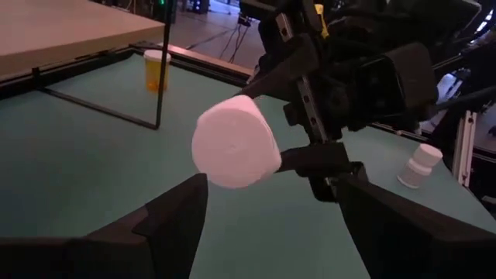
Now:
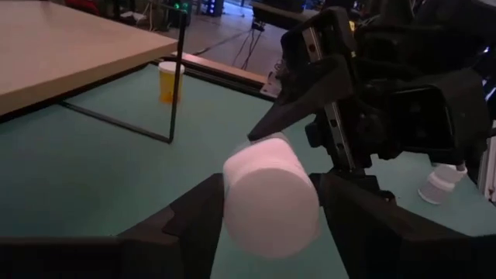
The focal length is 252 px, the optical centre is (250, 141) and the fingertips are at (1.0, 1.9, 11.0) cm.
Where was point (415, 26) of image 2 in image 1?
[384, 13]
